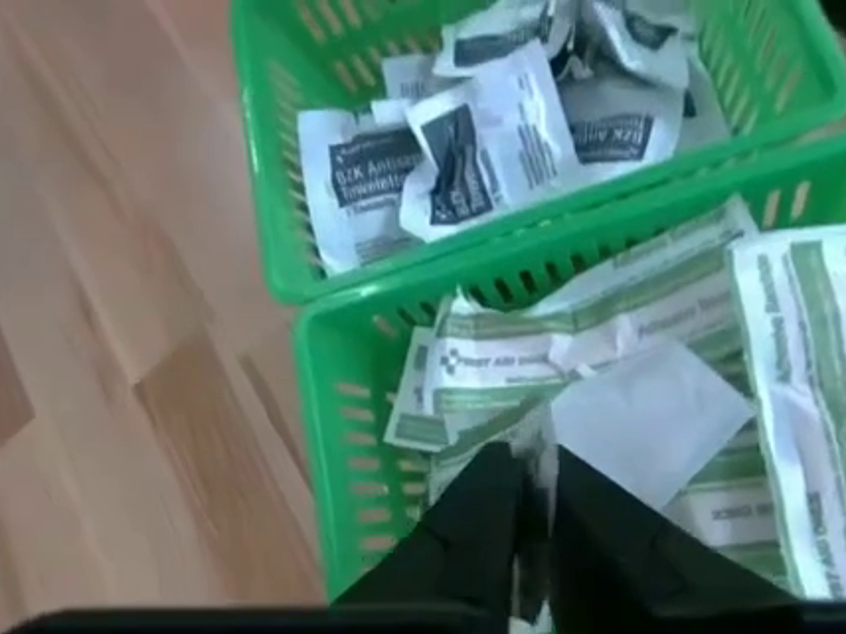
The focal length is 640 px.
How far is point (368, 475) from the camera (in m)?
0.17
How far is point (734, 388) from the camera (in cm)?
13.8
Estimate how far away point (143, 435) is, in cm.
24.3
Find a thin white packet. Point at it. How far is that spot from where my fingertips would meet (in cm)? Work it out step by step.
Where the fingertips would meet: pixel (529, 463), depth ≈ 10.9 cm
Thin white packet: pixel (489, 125), depth ≈ 17.9 cm
Ahead = object depth − fingertip depth = 17.9 − 10.9 = 7.0 cm
Right of the fingertips ≈ -0.4 cm
Down from the fingertips ≈ -8.3 cm
Distance = √(ahead² + right² + down²) = √(7.0² + (-0.4)² + (-8.3)²) = 10.9 cm
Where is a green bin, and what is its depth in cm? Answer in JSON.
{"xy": [313, 46], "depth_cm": 22.0}
